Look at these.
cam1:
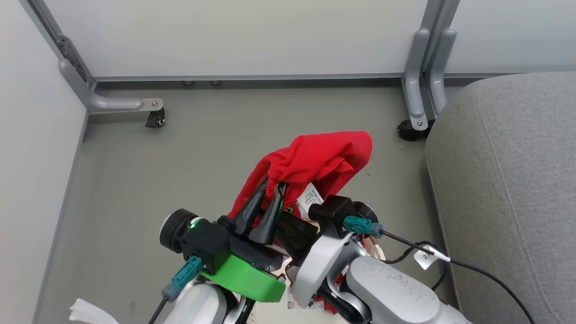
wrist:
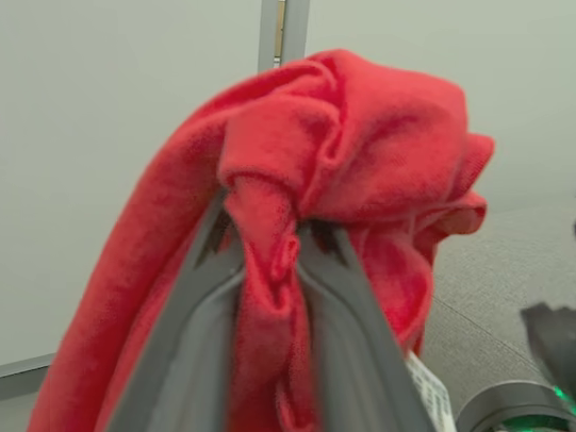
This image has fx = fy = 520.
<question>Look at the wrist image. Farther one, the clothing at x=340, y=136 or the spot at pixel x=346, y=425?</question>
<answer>the clothing at x=340, y=136</answer>
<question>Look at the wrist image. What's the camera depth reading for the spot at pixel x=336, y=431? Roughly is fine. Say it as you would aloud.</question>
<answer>seven centimetres</answer>
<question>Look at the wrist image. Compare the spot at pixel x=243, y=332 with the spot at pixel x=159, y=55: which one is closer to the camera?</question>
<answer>the spot at pixel x=243, y=332</answer>
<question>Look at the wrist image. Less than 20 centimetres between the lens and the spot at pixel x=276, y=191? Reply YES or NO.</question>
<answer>YES</answer>
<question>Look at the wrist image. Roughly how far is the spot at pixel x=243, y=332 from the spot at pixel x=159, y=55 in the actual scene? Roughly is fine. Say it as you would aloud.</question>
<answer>seventy centimetres</answer>
